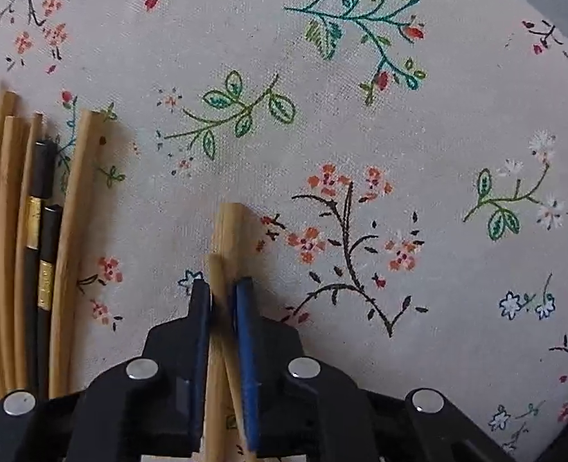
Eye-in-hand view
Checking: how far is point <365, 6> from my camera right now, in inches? around 4.6 inches
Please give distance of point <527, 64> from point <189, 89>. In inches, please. around 4.9 inches
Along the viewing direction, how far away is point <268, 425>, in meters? around 0.070 meters
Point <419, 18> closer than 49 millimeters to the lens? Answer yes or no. no
